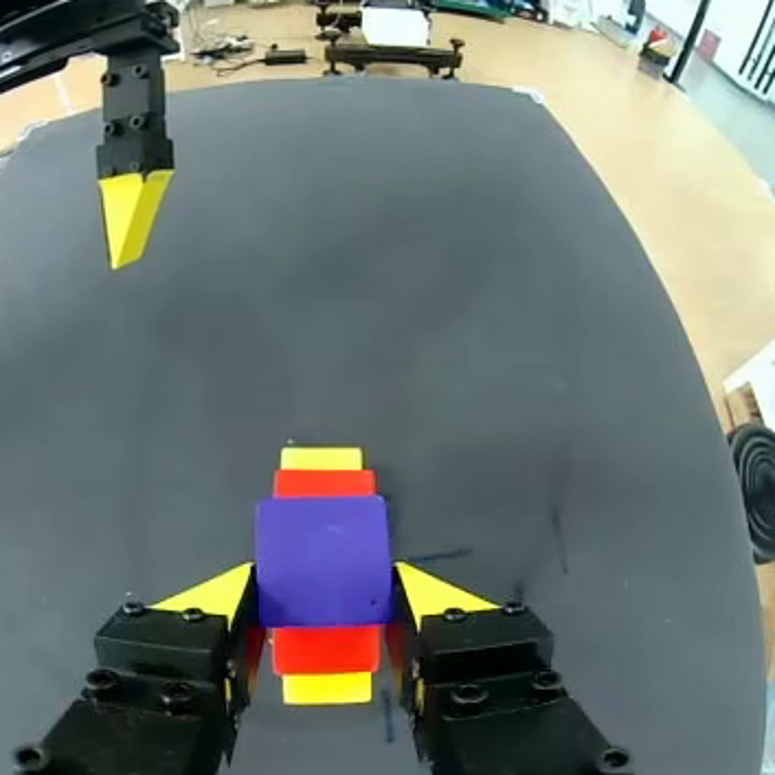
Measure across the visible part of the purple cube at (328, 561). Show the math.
Real size ≈ 3.2 cm
Endpoints: (255, 563), (391, 560)
Size in the image = √((391 - 255)² + (563 - 560)²) = 136 px
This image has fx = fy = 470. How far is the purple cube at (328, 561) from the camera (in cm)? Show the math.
Depth = focal length × real size / size in the image = 470 × 3.2 / 136 = 11.1 cm
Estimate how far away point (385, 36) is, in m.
1.806
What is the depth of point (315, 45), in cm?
214.6
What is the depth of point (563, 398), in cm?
28.6
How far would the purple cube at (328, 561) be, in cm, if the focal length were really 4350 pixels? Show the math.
Depth = focal length × real size / size in the image = 4350 × 3.2 / 136 = 102.4 cm
